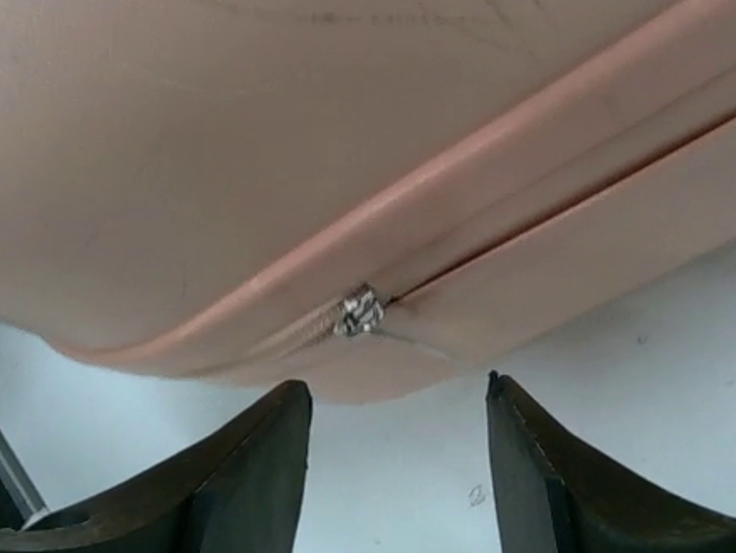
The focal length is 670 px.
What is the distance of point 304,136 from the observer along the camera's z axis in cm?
10.7

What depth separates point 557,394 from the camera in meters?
0.239

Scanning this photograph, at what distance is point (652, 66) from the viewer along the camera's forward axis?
0.338 feet

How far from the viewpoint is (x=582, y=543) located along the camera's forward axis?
6.3cm

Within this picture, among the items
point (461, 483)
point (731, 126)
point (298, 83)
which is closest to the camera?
point (298, 83)

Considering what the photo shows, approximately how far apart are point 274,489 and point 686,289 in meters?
0.170

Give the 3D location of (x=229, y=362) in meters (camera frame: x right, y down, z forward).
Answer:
(-0.031, 0.020, 0.154)

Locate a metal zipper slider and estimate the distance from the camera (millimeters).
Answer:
(360, 313), 144 millimeters

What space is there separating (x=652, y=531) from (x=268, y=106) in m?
0.076

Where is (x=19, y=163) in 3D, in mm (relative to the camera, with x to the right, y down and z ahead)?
(-51, -17, 103)

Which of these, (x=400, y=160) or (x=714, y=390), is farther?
(x=714, y=390)

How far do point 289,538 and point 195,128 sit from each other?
7.6 cm

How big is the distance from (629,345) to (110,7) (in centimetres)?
19.7

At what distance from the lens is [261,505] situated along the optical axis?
104 mm

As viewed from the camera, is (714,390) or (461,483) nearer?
(714,390)

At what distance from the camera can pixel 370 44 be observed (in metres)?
0.095

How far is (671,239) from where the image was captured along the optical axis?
0.156 meters

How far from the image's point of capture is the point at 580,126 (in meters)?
0.112
